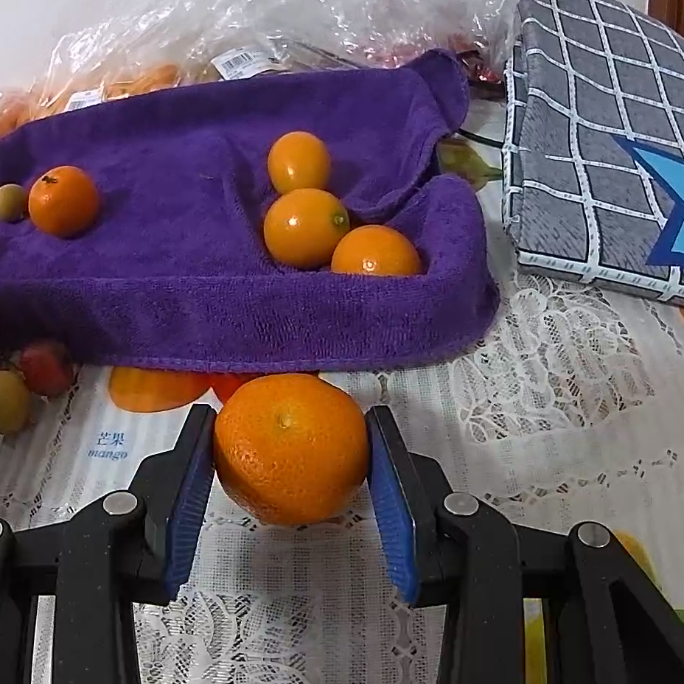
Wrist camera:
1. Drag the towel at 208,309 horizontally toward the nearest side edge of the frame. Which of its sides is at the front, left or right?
Left.
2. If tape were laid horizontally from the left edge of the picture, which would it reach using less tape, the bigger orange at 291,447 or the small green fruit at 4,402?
The small green fruit.
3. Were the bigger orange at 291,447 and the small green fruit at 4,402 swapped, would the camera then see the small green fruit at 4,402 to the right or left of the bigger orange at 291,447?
Right.
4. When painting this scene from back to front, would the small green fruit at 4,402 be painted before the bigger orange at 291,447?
Yes.
